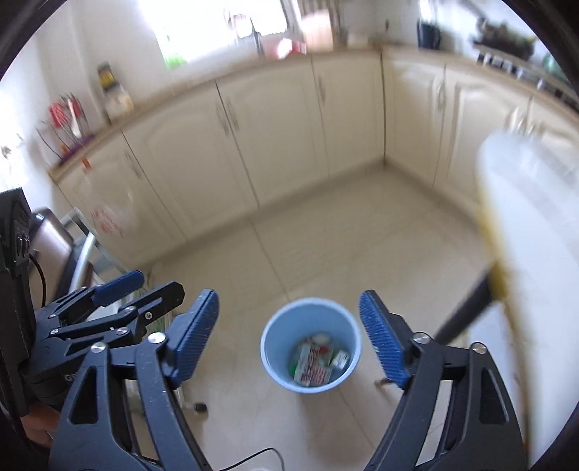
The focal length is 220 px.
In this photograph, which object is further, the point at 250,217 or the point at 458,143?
the point at 250,217

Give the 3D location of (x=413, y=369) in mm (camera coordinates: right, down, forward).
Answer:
(45, 48, 59)

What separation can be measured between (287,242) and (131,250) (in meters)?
0.821

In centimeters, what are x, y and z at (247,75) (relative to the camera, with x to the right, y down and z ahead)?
(-15.9, -63.1, 72.2)

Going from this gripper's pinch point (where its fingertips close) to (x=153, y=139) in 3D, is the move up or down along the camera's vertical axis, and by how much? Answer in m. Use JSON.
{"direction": "up", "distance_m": 0.412}

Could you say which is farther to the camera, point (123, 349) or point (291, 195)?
point (291, 195)

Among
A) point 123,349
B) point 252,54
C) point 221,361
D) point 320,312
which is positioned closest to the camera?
point 123,349

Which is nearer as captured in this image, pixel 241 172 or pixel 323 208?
pixel 241 172

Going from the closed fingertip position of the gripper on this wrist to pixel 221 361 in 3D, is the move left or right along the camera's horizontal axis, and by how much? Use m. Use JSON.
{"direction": "left", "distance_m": 0.245}

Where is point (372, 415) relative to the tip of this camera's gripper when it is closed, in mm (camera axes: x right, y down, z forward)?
(259, 519, 346)

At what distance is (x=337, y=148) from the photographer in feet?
3.697

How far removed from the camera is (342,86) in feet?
2.939

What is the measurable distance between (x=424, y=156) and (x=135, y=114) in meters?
1.344

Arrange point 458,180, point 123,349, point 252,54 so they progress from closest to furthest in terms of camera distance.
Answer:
1. point 123,349
2. point 458,180
3. point 252,54

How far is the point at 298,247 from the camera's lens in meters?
1.023

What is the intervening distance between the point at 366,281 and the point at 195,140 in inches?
35.19

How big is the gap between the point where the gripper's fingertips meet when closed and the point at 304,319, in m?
0.472

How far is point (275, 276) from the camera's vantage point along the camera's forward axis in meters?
0.935

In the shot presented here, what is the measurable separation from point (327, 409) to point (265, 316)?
0.423 meters

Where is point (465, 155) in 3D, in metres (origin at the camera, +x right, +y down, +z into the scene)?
(0.772, -0.337, 0.699)

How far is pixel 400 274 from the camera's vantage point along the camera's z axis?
0.794 metres

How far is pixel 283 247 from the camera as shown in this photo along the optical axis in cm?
103.7

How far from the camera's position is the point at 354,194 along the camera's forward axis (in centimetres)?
119.1

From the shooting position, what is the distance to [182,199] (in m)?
0.948

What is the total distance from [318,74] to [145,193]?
3.093 feet

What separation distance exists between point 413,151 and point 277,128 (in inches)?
28.81

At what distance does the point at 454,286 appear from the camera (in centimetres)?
67.8
